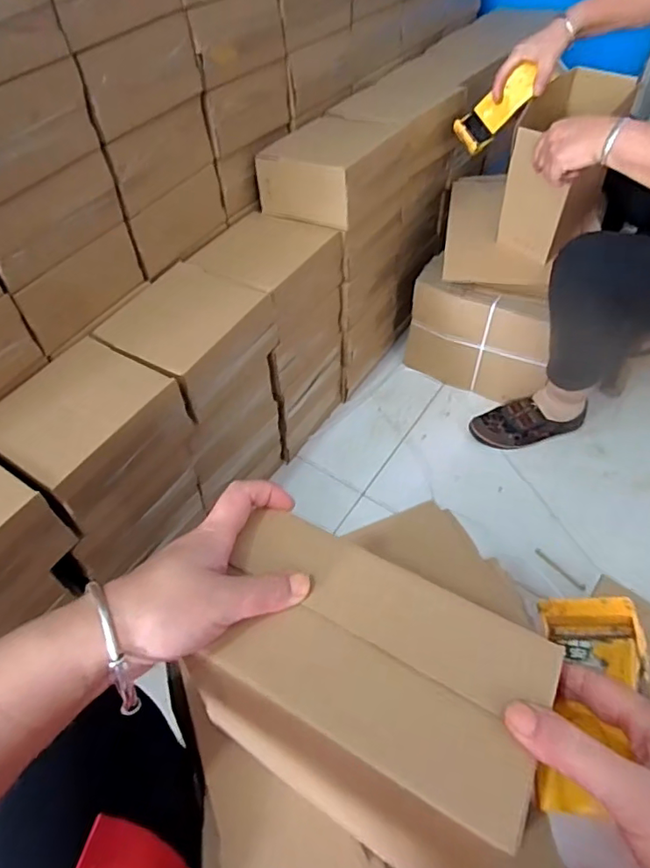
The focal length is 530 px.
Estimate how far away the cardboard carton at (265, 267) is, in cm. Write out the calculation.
Edge pixels: (189, 261), (341, 239)
Real size ≈ 26.3 cm
Size in pixels = √((341 - 189)² + (261 - 239)²) = 154 px
Depth = focal length · real size / size in pixels = 530 · 26.3 / 154 = 90.5 cm
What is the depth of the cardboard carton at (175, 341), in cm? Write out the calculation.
Edge pixels: (95, 331), (275, 343)
Real size ≈ 27.6 cm
Size in pixels = √((275 - 95)² + (343 - 331)²) = 180 px
Depth = focal length · real size / size in pixels = 530 · 27.6 / 180 = 81.3 cm
